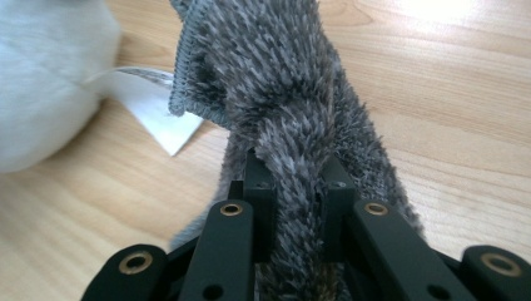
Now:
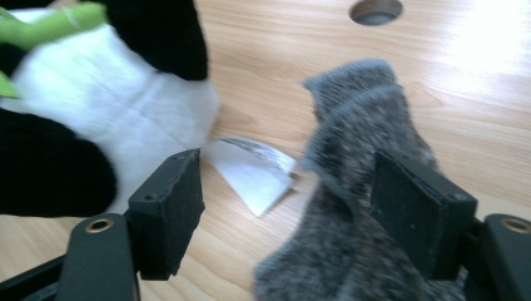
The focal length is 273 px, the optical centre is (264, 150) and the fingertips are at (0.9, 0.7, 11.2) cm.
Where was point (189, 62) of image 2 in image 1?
out of view
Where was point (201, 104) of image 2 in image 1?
[85, 27]
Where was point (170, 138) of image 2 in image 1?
[43, 69]
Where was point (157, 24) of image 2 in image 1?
out of view
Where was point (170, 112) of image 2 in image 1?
[35, 34]
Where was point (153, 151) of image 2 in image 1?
[18, 86]
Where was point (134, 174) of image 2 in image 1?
[0, 117]
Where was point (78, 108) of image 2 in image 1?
out of view
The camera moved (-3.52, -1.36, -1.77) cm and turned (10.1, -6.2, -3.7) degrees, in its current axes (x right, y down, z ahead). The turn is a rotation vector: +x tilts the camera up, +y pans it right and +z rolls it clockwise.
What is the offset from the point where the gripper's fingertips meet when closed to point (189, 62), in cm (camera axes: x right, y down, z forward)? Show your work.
Same point in image 1: out of view, so can't triangulate
Depth by eye ≈ 16.7 cm
Right of the camera = (x - centre x) * depth / focal length = (189 - 264) * 16.7 / 273 = -4.6 cm
Down from the camera = (y - centre y) * depth / focal length = (62 - 150) * 16.7 / 273 = -5.4 cm
Offset = (right, down, depth) - fingertips = (-4.6, -5.4, 16.7) - (0.9, 0.7, 11.2) = (-5.5, -6.1, 5.5) cm
Between the fingers? no
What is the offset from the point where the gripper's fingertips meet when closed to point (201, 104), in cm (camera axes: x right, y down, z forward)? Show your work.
Same point in image 1: (85, 27)
Lens distortion: small
Corrected for the turn = (85, 27) rotated by (-10.1, 6.2, 3.7) degrees = (139, 78)
Parallax in x = 139 - 201 = -62 px
Pixels from centre = 139 - 264 = -125 px
Depth = (focal length * move right - pixels from centre * move ahead) / parallax = (273 * (-3.52) - (-125) * (-1.77)) / (-62) = (-960.96 - 221.25) / (-62) = -1182.21 / (-62) = 19.1 cm
Right of the camera = (x - centre x) * depth / focal length = (201 - 264) * 19.1 / 273 = -4.4 cm
Down from the camera = (y - centre y) * depth / focal length = (104 - 150) * 19.1 / 273 = -3.2 cm
Offset = (right, down, depth) - fingertips = (-4.4, -3.2, 19.1) - (0.9, 0.7, 11.2) = (-5.3, -3.9, 7.9) cm
Between the fingers? no
